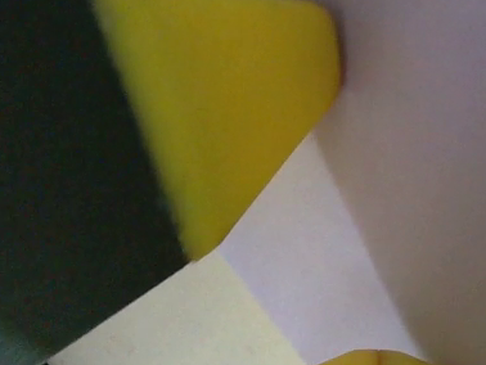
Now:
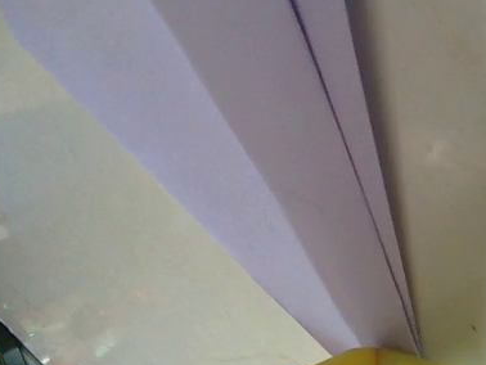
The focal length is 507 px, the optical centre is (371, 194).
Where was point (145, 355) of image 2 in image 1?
out of view
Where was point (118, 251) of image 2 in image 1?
out of view
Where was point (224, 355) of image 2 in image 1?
out of view
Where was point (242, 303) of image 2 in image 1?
out of view
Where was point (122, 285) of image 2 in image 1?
out of view
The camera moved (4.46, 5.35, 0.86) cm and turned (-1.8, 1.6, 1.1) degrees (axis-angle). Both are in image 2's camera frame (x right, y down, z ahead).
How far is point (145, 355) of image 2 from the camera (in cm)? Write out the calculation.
In image 1: out of view, so can't triangulate
Depth by eye: about 17.0 cm
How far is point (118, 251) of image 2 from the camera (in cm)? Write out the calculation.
In image 1: out of view, so can't triangulate
Depth by eye: about 14.9 cm
